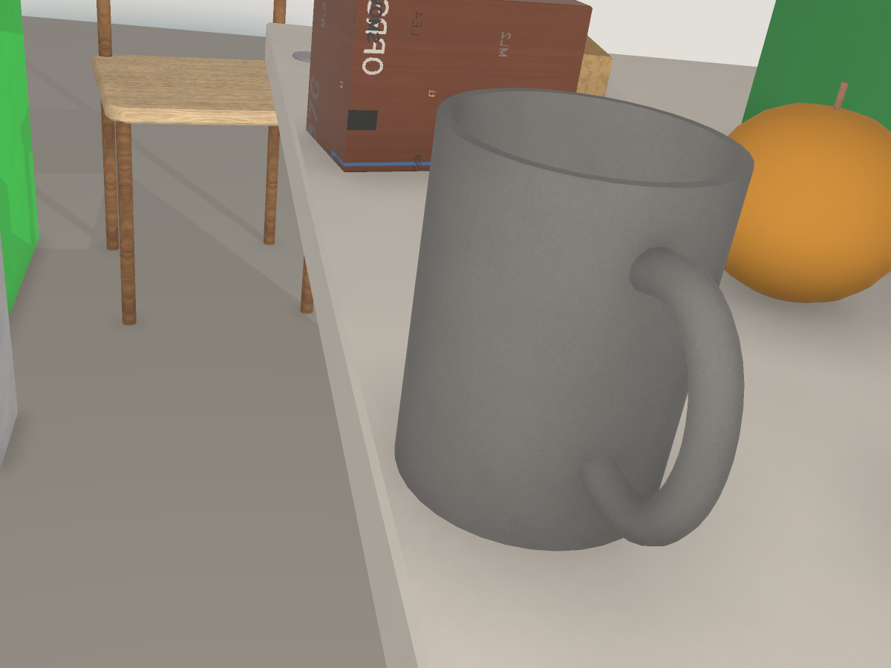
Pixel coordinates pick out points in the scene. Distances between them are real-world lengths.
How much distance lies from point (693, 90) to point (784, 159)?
39.0 cm

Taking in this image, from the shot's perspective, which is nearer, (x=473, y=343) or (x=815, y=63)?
(x=473, y=343)

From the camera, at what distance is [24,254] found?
209.2 centimetres

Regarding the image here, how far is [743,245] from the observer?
1.143 feet

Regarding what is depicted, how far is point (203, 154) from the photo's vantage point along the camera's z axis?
2.960m

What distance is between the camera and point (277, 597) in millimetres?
1354

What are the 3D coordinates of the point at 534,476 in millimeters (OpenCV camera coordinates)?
(20, 32, 214)

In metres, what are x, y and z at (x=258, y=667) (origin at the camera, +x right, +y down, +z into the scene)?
(-0.245, 0.436, 1.239)

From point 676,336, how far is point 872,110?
298 millimetres

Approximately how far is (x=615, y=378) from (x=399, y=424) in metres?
0.065

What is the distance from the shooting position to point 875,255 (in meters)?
0.337

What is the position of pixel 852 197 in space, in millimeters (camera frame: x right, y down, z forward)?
(141, -47, 328)

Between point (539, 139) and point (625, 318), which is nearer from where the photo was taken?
point (625, 318)

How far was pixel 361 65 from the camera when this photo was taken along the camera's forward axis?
41.8cm

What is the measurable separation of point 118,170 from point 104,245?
0.527m

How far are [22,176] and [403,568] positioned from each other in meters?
2.102

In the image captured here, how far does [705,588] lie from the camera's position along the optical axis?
0.220 metres

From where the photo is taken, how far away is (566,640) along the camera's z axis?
0.200 metres

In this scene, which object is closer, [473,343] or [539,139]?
[473,343]

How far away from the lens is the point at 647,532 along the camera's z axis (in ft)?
0.620

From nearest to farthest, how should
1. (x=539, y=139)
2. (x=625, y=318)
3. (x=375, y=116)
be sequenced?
(x=625, y=318)
(x=539, y=139)
(x=375, y=116)

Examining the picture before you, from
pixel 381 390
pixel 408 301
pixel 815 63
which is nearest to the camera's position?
pixel 381 390

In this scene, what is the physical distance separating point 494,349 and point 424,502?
0.051 meters
